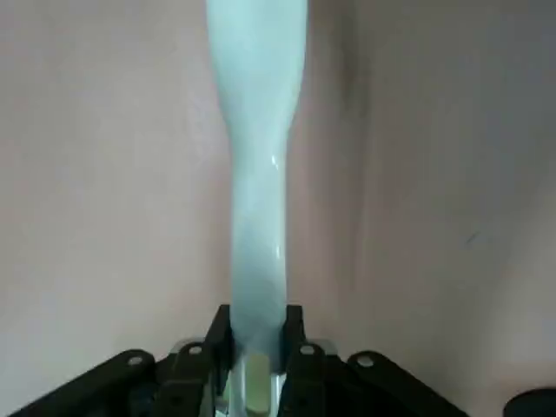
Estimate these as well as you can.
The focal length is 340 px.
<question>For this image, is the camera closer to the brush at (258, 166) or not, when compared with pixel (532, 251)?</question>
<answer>Yes.</answer>
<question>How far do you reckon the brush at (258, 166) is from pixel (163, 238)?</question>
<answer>Around 266 millimeters.</answer>
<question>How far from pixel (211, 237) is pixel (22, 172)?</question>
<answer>Around 203 millimeters.</answer>
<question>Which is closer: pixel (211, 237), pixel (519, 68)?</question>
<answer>Pixel (519, 68).</answer>
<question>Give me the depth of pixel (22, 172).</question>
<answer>Around 341 millimeters.</answer>
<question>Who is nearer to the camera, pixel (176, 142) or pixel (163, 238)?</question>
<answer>Pixel (176, 142).</answer>
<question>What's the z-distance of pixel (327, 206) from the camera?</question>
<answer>Around 331 millimeters.</answer>
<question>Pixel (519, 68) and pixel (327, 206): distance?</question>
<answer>Around 191 millimeters.</answer>
